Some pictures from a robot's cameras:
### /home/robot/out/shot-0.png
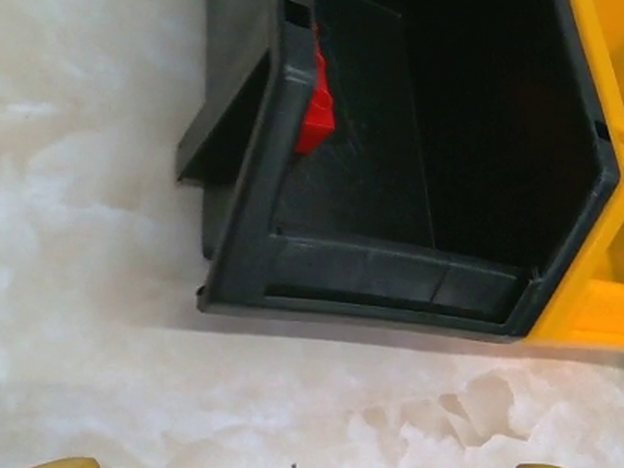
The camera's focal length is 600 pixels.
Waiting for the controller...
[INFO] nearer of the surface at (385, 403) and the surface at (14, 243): the surface at (14, 243)
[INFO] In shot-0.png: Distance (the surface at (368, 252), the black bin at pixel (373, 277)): 9 mm
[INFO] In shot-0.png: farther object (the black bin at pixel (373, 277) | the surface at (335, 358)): the surface at (335, 358)
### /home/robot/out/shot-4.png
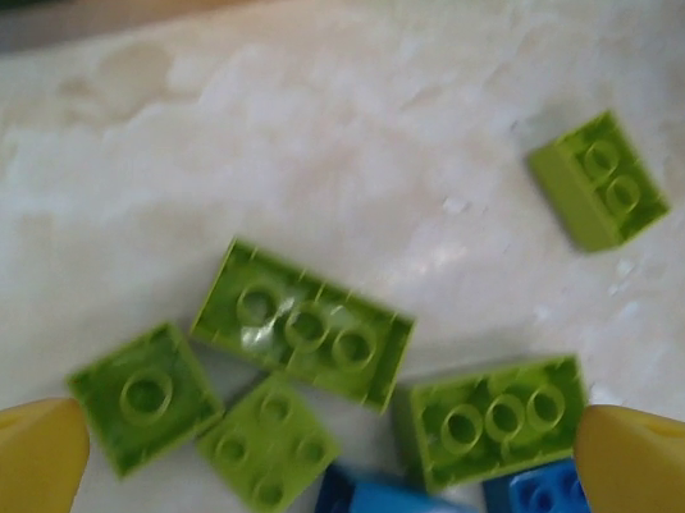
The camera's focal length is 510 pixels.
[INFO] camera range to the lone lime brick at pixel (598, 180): 199 mm
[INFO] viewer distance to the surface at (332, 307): 158 mm
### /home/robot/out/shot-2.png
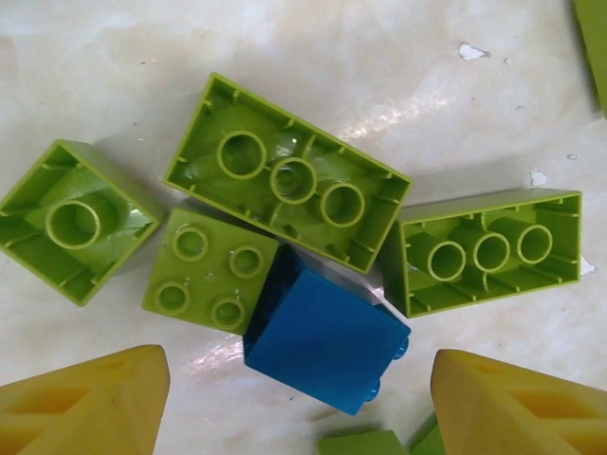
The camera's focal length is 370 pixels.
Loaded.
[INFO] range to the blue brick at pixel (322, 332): 104 mm
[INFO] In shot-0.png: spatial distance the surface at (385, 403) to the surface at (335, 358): 25 mm
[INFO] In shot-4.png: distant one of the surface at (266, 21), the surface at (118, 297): the surface at (266, 21)
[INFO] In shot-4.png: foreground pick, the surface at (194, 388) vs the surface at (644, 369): the surface at (194, 388)
